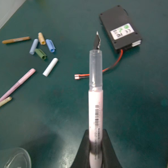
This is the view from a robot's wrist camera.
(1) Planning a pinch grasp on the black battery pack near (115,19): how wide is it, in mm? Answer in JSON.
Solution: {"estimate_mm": 69}
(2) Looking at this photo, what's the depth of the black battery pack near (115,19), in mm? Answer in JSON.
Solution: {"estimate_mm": 261}
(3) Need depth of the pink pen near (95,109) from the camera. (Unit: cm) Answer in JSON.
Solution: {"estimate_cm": 8.0}
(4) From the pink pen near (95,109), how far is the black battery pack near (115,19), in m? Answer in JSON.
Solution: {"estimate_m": 0.262}
